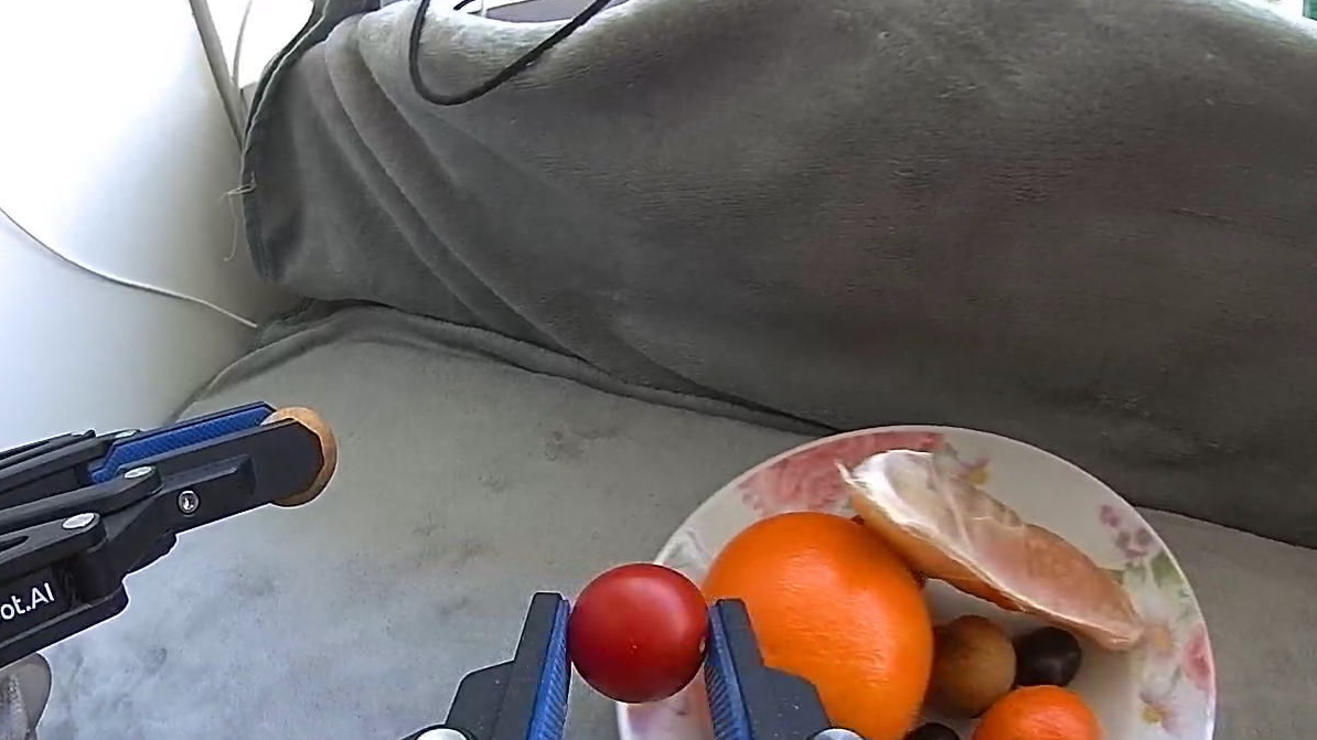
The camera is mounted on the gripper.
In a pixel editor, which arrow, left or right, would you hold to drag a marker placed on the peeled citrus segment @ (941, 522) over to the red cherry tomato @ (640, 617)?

left

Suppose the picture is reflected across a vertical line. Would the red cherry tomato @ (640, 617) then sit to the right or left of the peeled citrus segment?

right

